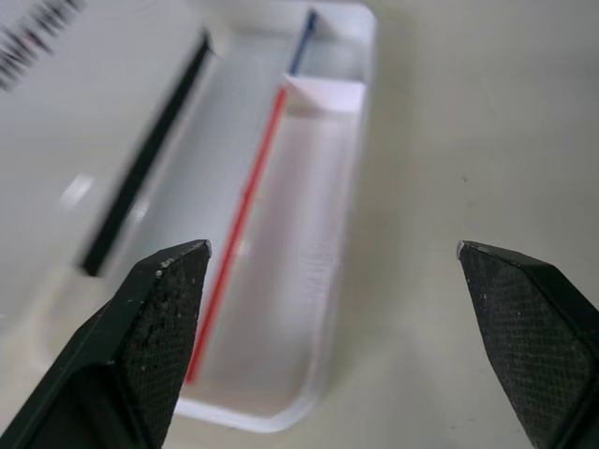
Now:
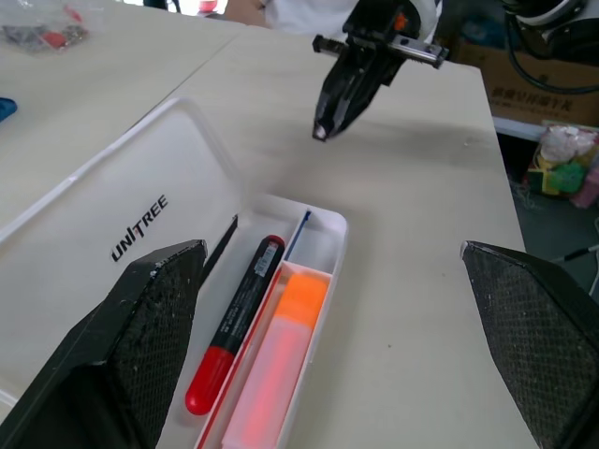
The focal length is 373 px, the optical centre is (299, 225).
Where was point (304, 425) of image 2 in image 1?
[352, 301]
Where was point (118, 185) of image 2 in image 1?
out of view
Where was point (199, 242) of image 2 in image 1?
on the gripper
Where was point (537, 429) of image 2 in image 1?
on the gripper
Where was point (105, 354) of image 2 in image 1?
on the gripper
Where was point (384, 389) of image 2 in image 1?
hidden
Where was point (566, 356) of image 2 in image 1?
on the gripper
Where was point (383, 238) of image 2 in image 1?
[427, 43]
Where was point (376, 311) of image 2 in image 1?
[433, 137]
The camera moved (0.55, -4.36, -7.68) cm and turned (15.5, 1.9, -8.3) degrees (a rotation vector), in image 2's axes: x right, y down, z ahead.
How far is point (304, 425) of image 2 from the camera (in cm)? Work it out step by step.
In image 1: (352, 301)
Lens distortion: small
Corrected for the turn = (352, 301) rotated by (-15.5, -1.9, 8.3) degrees = (324, 421)
Disparity in x = 324 - 304 = 20 px
Pixels from centre = 324 - 299 = 25 px
Depth = (focal length * move right - pixels from centre * move ahead) / disparity = (373 * 0.55 - 25 * (-7.68)) / 20 = (205.15 - (-192)) / 20 = 397.15 / 20 = 19.9 cm
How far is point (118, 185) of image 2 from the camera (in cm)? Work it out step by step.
In image 1: out of view, so can't triangulate
Estimated depth ≈ 20.6 cm
